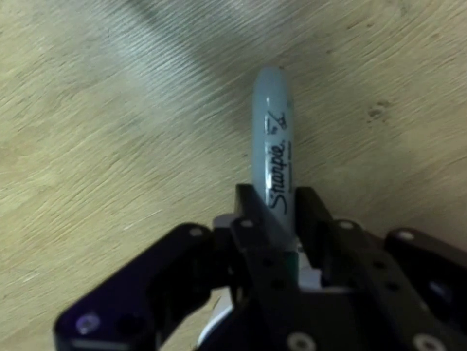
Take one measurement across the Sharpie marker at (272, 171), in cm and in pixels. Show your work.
Actual size ≈ 1.8 cm
Edges: (253, 172), (293, 170)
Size in the image = sqrt((293 - 253)^2 + (172 - 170)^2) = 40 px
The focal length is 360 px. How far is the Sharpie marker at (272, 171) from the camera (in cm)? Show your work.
Depth = focal length * actual size / size in the image = 360 * 1.8 / 40 = 16.2 cm
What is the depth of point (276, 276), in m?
0.09
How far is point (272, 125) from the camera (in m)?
0.16
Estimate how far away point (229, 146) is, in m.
0.31
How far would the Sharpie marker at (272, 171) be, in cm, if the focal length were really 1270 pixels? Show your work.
Depth = focal length * actual size / size in the image = 1270 * 1.8 / 40 = 57.1 cm
